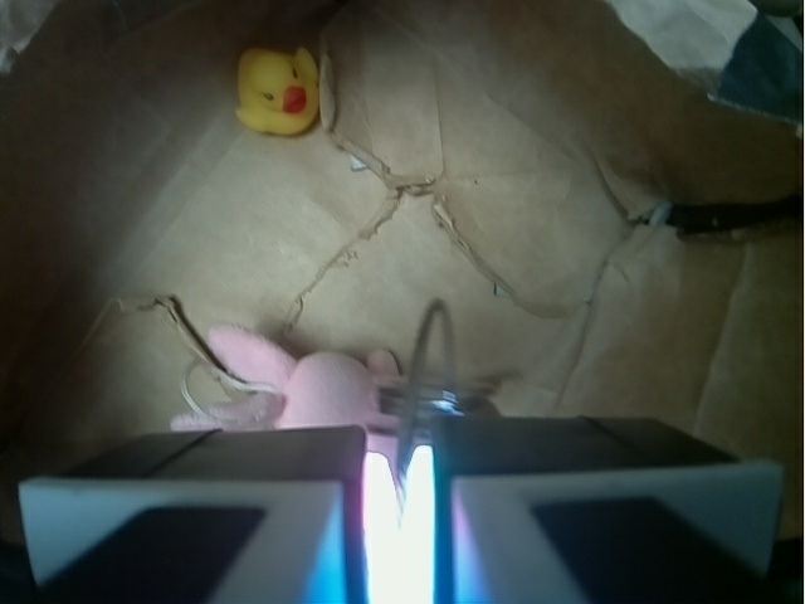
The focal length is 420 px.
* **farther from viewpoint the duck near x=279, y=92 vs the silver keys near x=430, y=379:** the silver keys
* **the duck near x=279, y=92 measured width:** 3 centimeters
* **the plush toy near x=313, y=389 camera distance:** 13 centimeters
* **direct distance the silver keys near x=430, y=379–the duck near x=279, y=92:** 12 centimeters
